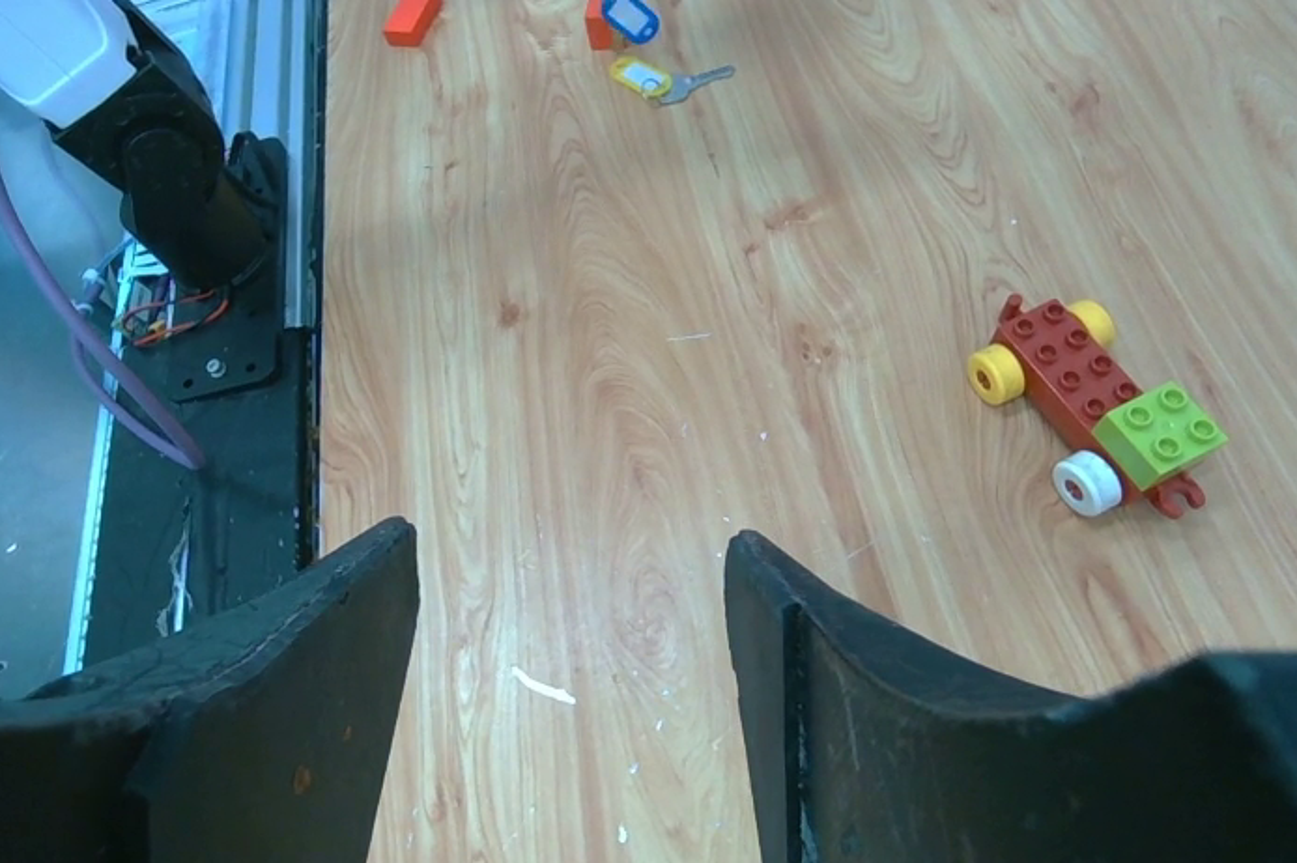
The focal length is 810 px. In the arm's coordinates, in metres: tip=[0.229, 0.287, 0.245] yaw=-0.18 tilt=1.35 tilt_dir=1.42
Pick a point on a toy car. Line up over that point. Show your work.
Toy car: at (1140, 434)
Where the gripper would land: (664, 722)
Gap right in the picture ≈ 0.201 m
Gap up in the picture ≈ 0.098 m
Picture right, in the arm's axes = (cos(yaw), sin(yaw)) = (cos(-0.18), sin(-0.18)) = (0.984, -0.179)
Picture up, in the arm's axes = (-sin(yaw), cos(yaw)) = (0.179, 0.984)
Move = gap right * picture right + gap up * picture up = 0.201 * (0.984, -0.179) + 0.098 * (0.179, 0.984) = (0.215, 0.060) m
Target = tip + move = (0.229, 0.287) + (0.215, 0.060) = (0.444, 0.347) m
Distance to move = sqrt(0.215^2 + 0.060^2) = 0.223 m
Lined up before the move (within 0.02 m)? 0.223 >= 0.02, so no
